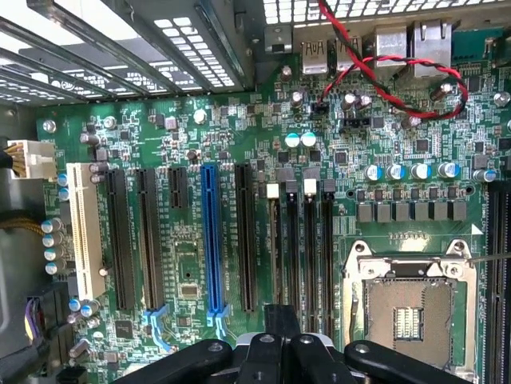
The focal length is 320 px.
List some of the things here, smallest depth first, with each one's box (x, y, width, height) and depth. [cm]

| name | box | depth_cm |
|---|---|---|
| red and black wire | [319, 0, 150, 121] | 7.8 |
| silver capacitor | [430, 83, 24, 19] | 16.9 |
| silver capacitor | [355, 95, 17, 15] | 17.0 |
| silver capacitor | [341, 93, 16, 17] | 17.1 |
| black expansion slot | [485, 182, 26, 202] | 18.3 |
| blue PCI slot | [200, 165, 25, 156] | 18.6 |
| black RAM slot | [235, 163, 22, 148] | 18.6 |
| green motherboard | [38, 56, 473, 327] | 18.8 |
| black RAM slot | [168, 167, 20, 42] | 18.8 |
| white power connector | [7, 140, 50, 41] | 18.9 |
| white PCI slot | [66, 163, 39, 137] | 19.0 |
| black expansion slot | [287, 194, 14, 124] | 19.0 |
| black expansion slot | [322, 193, 13, 146] | 19.1 |
| black RAM slot | [269, 200, 15, 104] | 19.1 |
| black RAM slot | [303, 198, 16, 135] | 19.3 |
| silver capacitor | [80, 133, 20, 13] | 19.4 |
| black RAM slot | [136, 169, 28, 141] | 19.7 |
| black RAM slot | [105, 170, 30, 140] | 19.7 |
| silver capacitor | [41, 218, 23, 16] | 20.1 |
| silver capacitor | [69, 339, 20, 19] | 21.0 |

